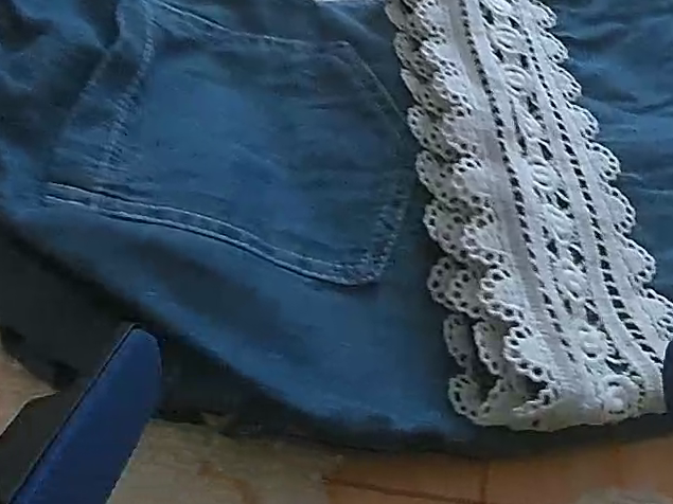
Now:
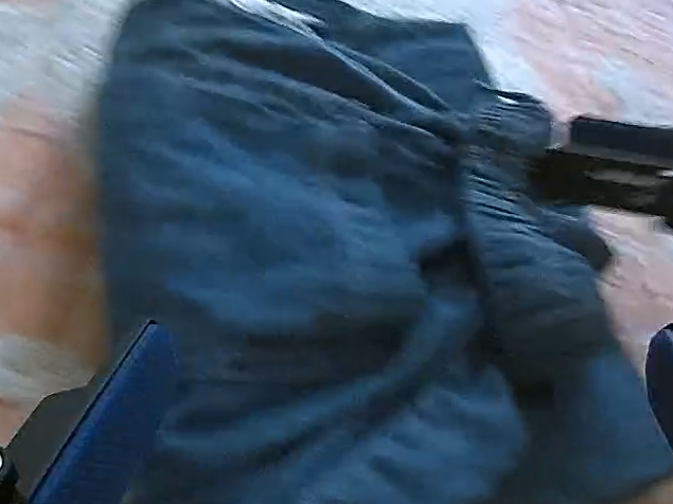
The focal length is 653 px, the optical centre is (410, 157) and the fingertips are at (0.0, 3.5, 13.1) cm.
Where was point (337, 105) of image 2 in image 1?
[575, 38]
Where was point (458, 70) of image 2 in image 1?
out of view
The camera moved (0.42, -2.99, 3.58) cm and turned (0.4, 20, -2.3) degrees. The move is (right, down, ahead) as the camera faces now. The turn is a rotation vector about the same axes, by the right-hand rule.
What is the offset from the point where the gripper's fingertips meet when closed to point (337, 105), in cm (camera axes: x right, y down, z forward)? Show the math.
Match in image 1: (575, 38)
Lens distortion: too large to triangulate
Depth ≈ 20.6 cm
Right of the camera = (x - centre x) × depth / focal length = (337 - 410) × 20.6 / 653 = -2.3 cm
Down from the camera = (y - centre y) × depth / focal length = (105 - 157) × 20.6 / 653 = -1.6 cm
From the fingertips = (right, down, depth) - fingertips = (-2.3, -1.6, 20.6) - (0.0, 3.5, 13.1) = (-2.3, -5.1, 7.5) cm
If I closed now, would that point be between the fingertips? no
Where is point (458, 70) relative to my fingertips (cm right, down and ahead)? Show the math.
Match in image 1: out of view, so can't triangulate
Depth ≈ 29.3 cm
Right of the camera = (x - centre x) × depth / focal length = (458 - 410) × 29.3 / 653 = 2.2 cm
Down from the camera = (y - centre y) × depth / focal length = (70 - 157) × 29.3 / 653 = -3.9 cm
From the fingertips = (right, down, depth) - fingertips = (2.2, -3.9, 29.3) - (0.0, 3.5, 13.1) = (2.2, -7.4, 16.2) cm
If I closed now, would that point be between the fingertips? no
